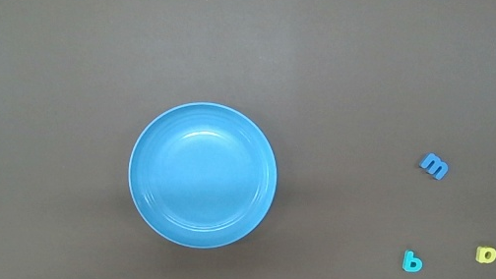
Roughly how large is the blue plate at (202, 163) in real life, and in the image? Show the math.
Real size ≈ 19.5 cm
Edge pixels: (150, 123), (254, 227)
Size in pixels = √((254 - 150)² + (227 - 123)²) = 147 px
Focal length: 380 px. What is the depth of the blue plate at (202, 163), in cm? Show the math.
Distance from the camera = focal length · real size / size in pixels = 380 · 19.5 / 147 = 50.4 cm
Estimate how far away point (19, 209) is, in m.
0.538
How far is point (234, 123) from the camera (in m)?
0.510
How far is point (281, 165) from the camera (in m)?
0.533
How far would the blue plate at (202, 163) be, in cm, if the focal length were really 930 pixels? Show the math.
Distance from the camera = focal length · real size / size in pixels = 930 · 19.5 / 147 = 123.4 cm
